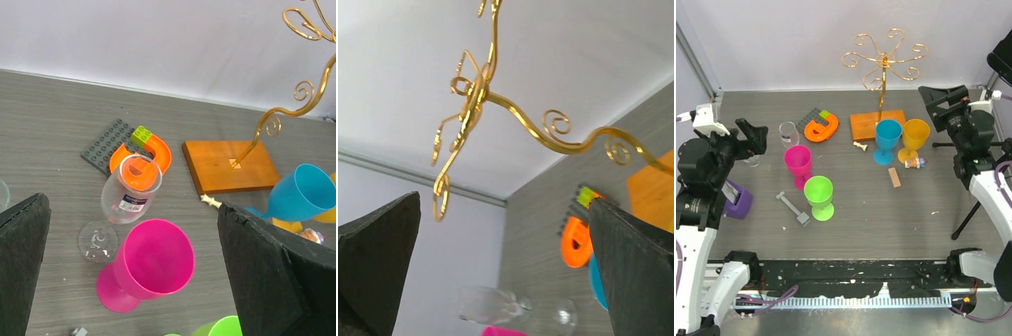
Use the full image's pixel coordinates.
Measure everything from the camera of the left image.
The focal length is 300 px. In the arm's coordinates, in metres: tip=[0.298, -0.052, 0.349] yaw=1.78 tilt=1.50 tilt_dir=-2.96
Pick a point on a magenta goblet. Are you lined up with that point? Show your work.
Magenta goblet: pixel (155, 262)
Spot straight below the gripper: (61, 320)
Offset right in the image: about 0.104 m
Offset up in the image: about 0.061 m
Image right, in the arm's axes = (cos(yaw), sin(yaw)) = (cos(1.78), sin(1.78)) = (-0.208, 0.978)
Image up, in the arm's axes = (-sin(yaw), cos(yaw)) = (-0.978, -0.208)
Move = offset right * image right + offset up * image up = 0.104 * (-0.208, 0.978) + 0.061 * (-0.978, -0.208) = (-0.081, 0.089) m
Target = tip + move = (0.298, -0.052) + (-0.081, 0.089) = (0.217, 0.037) m
Length of the move = sqrt((-0.081)^2 + 0.089^2) = 0.120 m
Lined up (within 0.02 m)? 0.120 >= 0.02, so no
